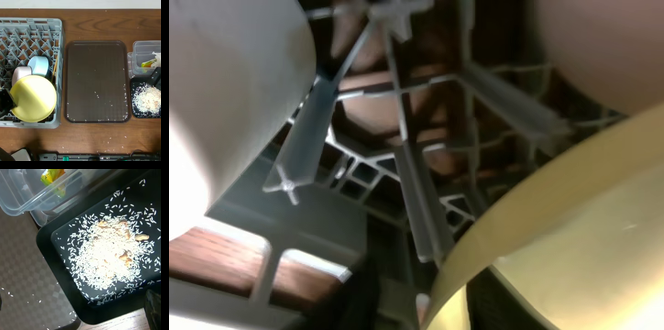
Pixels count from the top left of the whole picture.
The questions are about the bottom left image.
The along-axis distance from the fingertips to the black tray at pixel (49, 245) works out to 18.2 centimetres.
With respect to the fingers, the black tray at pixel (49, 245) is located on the left.
